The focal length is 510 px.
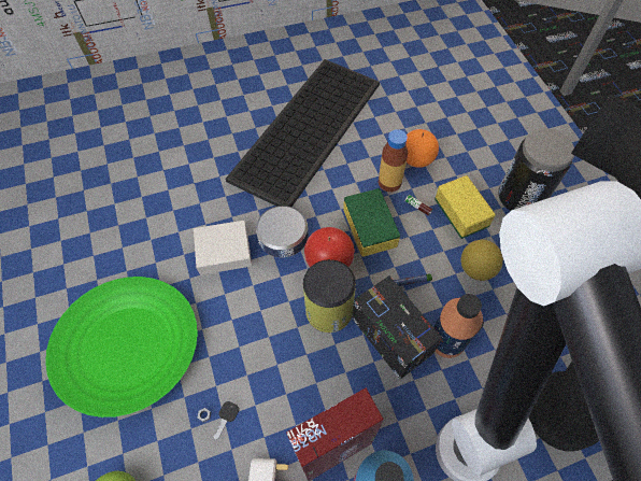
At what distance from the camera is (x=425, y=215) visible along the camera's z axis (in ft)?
2.930

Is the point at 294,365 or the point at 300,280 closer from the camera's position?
the point at 294,365

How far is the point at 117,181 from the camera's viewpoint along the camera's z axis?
938mm

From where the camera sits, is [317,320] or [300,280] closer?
[317,320]

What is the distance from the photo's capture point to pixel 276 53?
110.1 cm

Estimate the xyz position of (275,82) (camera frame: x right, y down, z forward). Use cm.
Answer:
(-9.0, -32.5, 105.8)

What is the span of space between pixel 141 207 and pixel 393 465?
24.16 inches

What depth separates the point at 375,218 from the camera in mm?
846

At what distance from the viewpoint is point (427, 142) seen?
35.26 inches

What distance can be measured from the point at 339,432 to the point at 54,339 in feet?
1.544

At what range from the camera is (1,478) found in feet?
2.300

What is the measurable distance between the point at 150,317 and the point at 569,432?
2.074ft

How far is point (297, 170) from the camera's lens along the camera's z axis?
928 millimetres

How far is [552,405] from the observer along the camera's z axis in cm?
68.4

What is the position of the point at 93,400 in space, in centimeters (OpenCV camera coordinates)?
(-31.4, 22.3, 73.4)

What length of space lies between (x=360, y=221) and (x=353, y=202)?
1.51 inches
